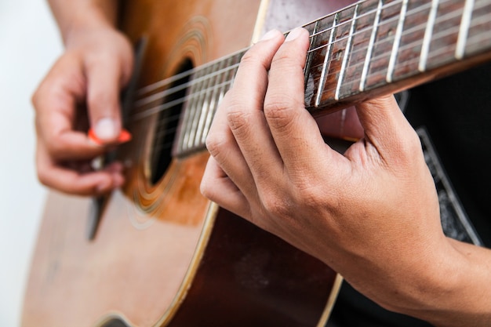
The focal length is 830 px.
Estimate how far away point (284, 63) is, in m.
0.398
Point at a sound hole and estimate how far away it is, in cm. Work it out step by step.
Position in the image: (168, 123)
Edges: (152, 183), (187, 59)
Apparent span = √((187 − 152)² + (183 − 59)²) = 129 px
Actual span ≈ 10.0 cm
Depth = focal length × actual span ÷ apparent span = 830 × 10.0 ÷ 129 = 64.3 cm
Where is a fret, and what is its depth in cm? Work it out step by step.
Position in the image: (336, 56)
Edges: (324, 104), (348, 7)
Apparent span = √((348 − 324)² + (104 − 7)²) = 100 px
Actual span ≈ 4.8 cm
Depth = focal length × actual span ÷ apparent span = 830 × 4.8 ÷ 100 = 39.8 cm
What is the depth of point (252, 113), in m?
0.407
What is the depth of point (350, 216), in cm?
40.4
